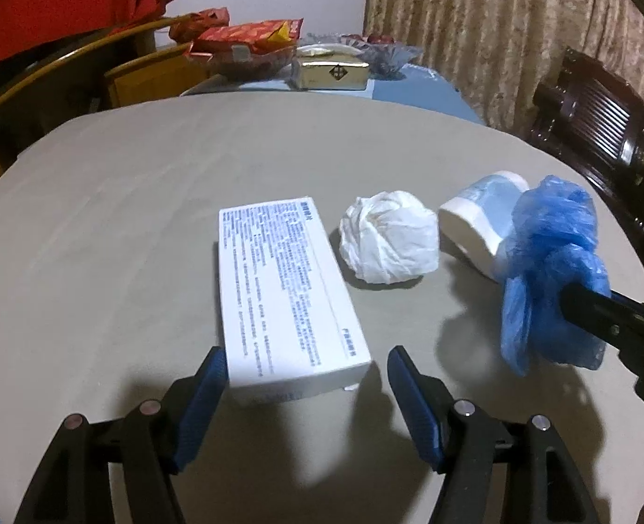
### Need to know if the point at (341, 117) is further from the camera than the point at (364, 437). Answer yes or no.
Yes

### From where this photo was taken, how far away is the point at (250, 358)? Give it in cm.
Approximately 10.2 centimetres

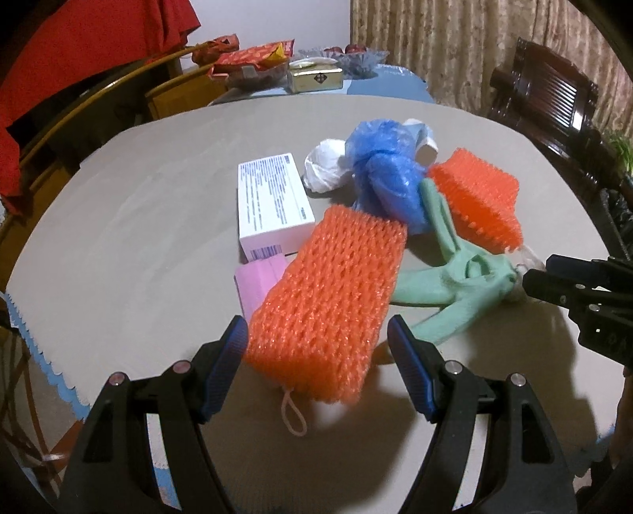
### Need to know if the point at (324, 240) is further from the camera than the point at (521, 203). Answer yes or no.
No

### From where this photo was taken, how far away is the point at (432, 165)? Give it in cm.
Approximately 18.2 centimetres

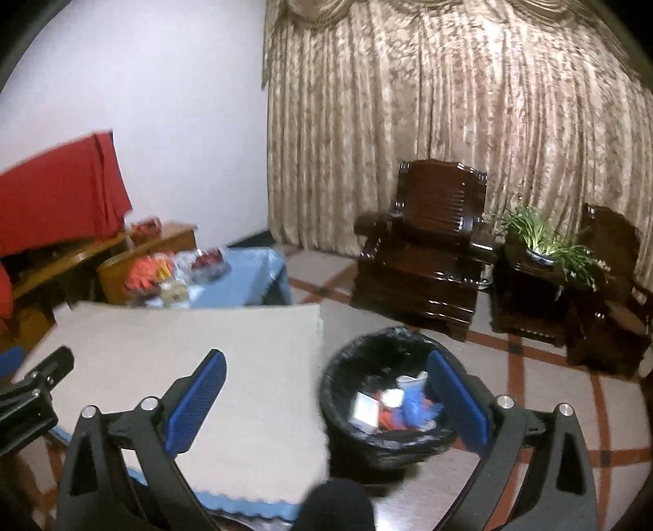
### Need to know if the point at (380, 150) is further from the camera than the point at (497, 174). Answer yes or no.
Yes

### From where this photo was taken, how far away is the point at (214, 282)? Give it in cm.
Approximately 101.5 centimetres

